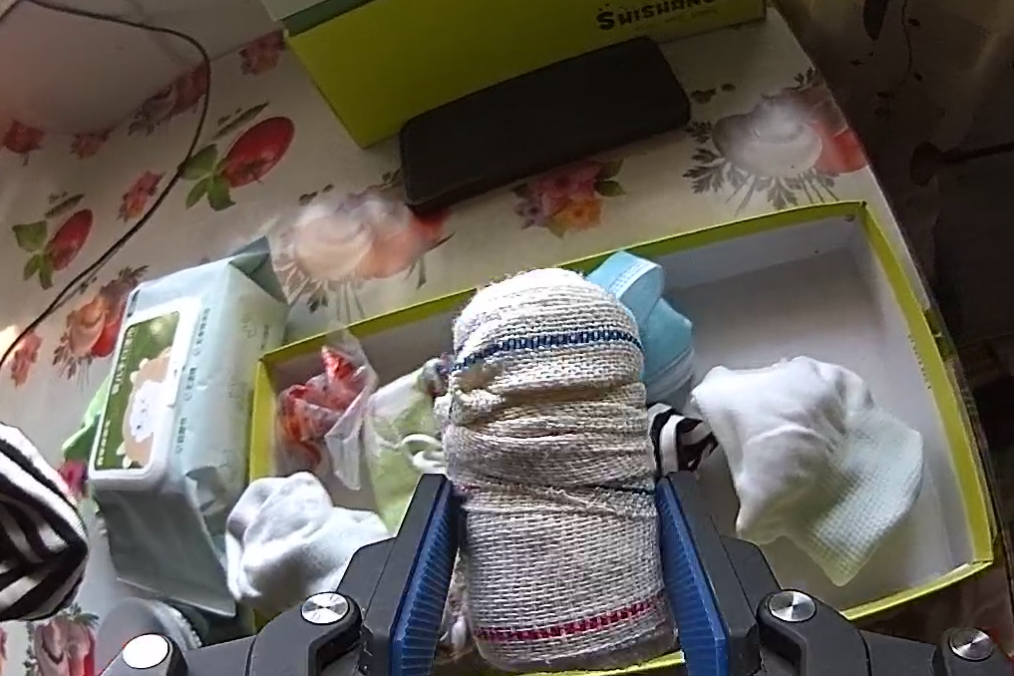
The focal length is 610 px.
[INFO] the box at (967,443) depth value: 6.9 in
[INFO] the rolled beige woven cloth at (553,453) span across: 1.5 in
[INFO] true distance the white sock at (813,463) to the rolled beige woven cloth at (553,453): 4.5 in
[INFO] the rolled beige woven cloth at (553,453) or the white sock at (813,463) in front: the rolled beige woven cloth
